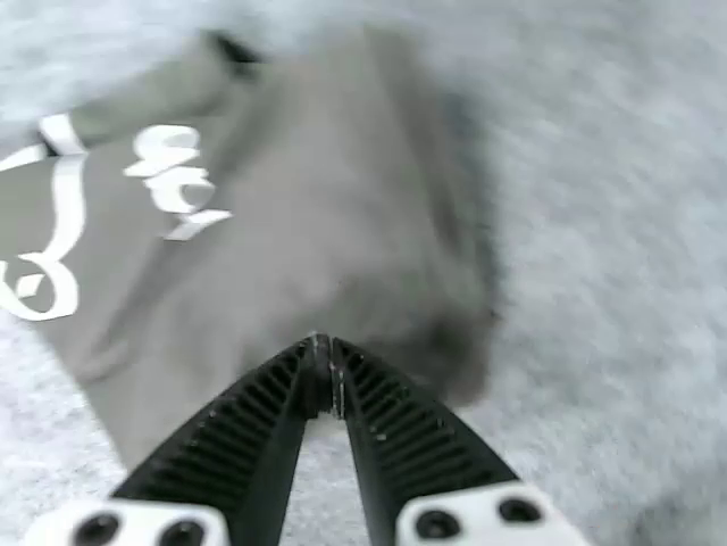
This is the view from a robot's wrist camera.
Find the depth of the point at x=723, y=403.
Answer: The range from the camera to the point at x=723, y=403 is 23.9 centimeters.
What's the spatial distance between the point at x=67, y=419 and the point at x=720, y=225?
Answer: As the crow flies, the point at x=67, y=419 to the point at x=720, y=225 is 29.1 centimeters.
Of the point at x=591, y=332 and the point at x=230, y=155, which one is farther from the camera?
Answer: Between the point at x=230, y=155 and the point at x=591, y=332, the greater distance from the camera belongs to the point at x=591, y=332.
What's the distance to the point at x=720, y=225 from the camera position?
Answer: The distance between the lens and the point at x=720, y=225 is 21.0 centimeters.
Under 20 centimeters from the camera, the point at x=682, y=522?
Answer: no
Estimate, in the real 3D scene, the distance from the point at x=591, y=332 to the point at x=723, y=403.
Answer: The actual distance between the point at x=591, y=332 and the point at x=723, y=403 is close to 7.7 centimeters.
